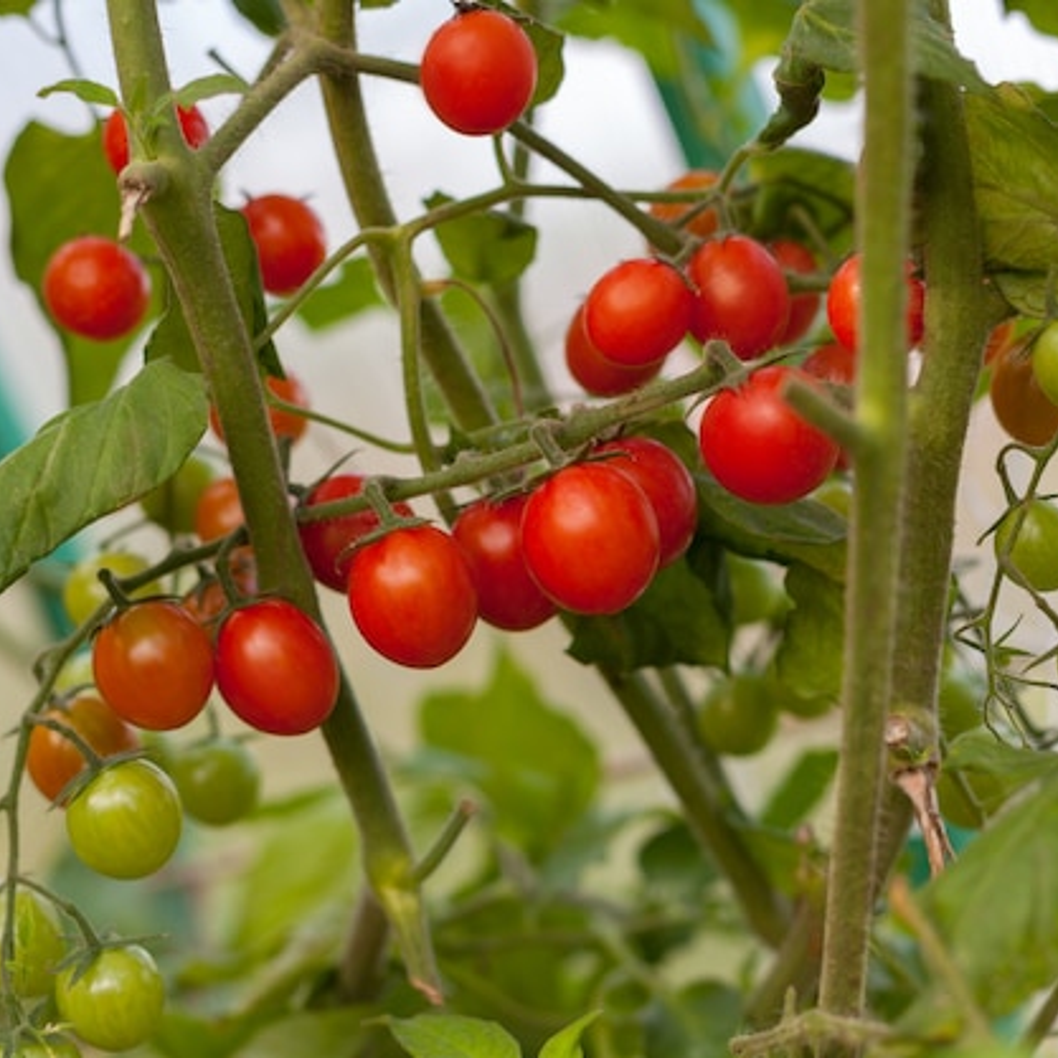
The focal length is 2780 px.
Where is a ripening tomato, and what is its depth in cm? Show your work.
Location: (589, 539)
Endpoints: (572, 465), (607, 612)
Size in pixels = sqrt((607 - 572)**2 + (612 - 465)**2) = 151 px
Actual size ~ 3.0 cm
Distance = focal length * actual size / size in pixels = 2780 * 3.0 / 151 = 55.2 cm
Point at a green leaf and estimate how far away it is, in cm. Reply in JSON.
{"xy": [54, 498], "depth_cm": 54.8}
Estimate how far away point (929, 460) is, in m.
0.554
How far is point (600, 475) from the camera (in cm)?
56.0
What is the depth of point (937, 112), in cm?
55.5
